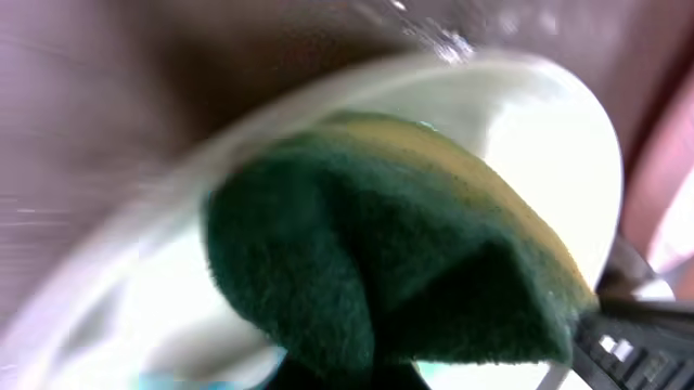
If I'm looking through this camera, how far away is the spot at (x=632, y=243)? Around 200 mm.
What is the depth value of the green sponge at (x=412, y=270)? Around 74 mm.
